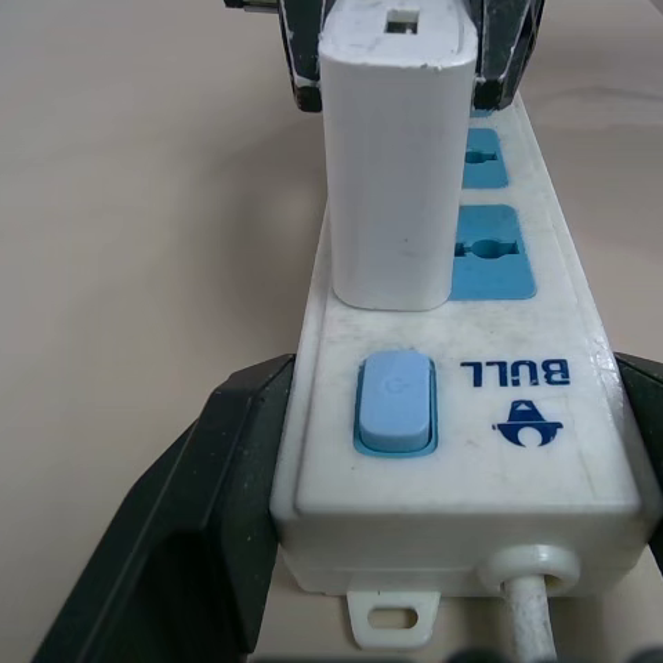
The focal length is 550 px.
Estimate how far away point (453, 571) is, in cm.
8.9
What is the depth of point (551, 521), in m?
0.077
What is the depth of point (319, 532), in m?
0.080
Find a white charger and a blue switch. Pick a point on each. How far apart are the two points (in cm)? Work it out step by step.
White charger: at (391, 165), depth ≈ 8.3 cm
Blue switch: at (394, 404), depth ≈ 8.5 cm
Difference across the image ≈ 3.7 cm
Depth difference = 8.5 - 8.3 = 0.2 cm
Total distance = √(difference across the image² + depth difference²) = √(3.7² + 0.2²) = 3.7 cm
